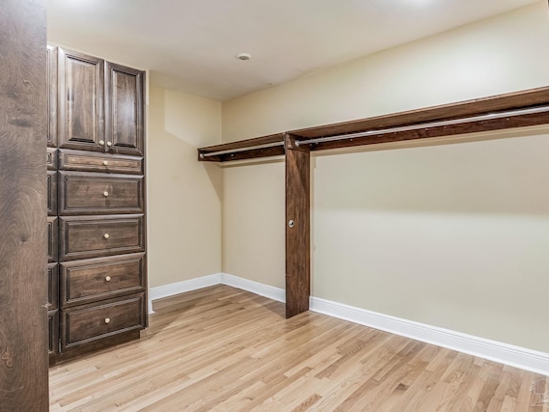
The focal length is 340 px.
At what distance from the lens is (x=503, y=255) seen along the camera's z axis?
2408 mm

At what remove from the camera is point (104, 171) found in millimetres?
2598

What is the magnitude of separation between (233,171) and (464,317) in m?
3.03

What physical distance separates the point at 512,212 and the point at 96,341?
126 inches

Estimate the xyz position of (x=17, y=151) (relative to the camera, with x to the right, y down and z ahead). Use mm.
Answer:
(-668, -141, 877)

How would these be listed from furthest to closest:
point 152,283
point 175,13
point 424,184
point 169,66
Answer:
1. point 152,283
2. point 169,66
3. point 424,184
4. point 175,13

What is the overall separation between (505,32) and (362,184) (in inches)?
59.5

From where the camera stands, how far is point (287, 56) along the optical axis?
10.0 ft

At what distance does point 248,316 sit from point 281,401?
1.39 m

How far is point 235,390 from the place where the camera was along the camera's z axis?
210 cm

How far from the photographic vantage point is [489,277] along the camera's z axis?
247 centimetres

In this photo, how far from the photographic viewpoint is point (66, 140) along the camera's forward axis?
2.42 meters

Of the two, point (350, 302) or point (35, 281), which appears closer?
point (35, 281)

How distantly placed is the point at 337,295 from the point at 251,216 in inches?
58.3

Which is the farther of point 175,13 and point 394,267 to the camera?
point 394,267

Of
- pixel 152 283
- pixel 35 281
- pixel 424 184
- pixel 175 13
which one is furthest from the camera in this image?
pixel 152 283

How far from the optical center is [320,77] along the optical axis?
3.43 meters

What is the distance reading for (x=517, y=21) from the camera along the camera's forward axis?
230cm

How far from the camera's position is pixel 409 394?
6.73 ft

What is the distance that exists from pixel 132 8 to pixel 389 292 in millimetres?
2965

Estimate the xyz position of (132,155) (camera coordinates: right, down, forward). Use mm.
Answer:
(-1165, -412, 2765)

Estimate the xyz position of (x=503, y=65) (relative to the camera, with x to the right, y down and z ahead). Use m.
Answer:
(1.62, -1.00, 2.37)

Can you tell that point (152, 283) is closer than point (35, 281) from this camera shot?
No
